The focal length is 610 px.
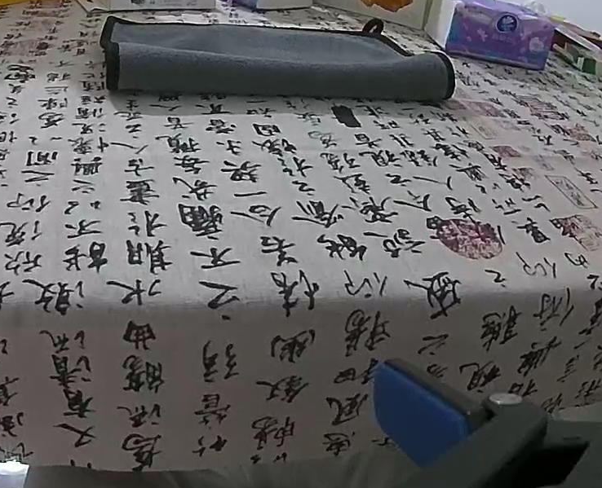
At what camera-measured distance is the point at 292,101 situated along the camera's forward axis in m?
0.46

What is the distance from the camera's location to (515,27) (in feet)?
2.13

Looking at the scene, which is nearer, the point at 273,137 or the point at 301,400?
the point at 301,400

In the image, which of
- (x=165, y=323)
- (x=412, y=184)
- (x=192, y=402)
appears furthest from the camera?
(x=412, y=184)

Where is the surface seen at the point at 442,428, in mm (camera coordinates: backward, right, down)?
(-109, 27, 34)

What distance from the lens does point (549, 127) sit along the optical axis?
518mm

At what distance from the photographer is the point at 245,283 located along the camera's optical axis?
0.26 m

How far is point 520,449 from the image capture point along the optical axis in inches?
3.21

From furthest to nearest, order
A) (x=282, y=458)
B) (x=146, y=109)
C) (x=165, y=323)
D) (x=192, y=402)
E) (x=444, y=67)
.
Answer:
1. (x=444, y=67)
2. (x=146, y=109)
3. (x=282, y=458)
4. (x=192, y=402)
5. (x=165, y=323)

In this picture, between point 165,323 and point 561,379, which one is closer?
point 165,323

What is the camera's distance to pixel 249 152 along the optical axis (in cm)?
37.2

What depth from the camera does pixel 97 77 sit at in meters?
0.45

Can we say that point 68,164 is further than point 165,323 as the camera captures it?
Yes

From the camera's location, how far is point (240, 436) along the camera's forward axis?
291 mm

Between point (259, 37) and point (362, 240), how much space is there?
31.5 centimetres

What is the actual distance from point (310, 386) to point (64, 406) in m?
0.11

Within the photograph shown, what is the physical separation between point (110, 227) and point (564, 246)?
0.25 metres

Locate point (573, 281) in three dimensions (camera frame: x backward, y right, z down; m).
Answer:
(-0.307, 0.149, 0.021)

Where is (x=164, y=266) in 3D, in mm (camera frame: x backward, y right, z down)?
(-263, -60, 10)

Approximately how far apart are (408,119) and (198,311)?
0.28 metres

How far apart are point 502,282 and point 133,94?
29.0 cm

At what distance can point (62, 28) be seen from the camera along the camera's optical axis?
1.835 feet

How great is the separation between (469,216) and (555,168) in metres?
0.14
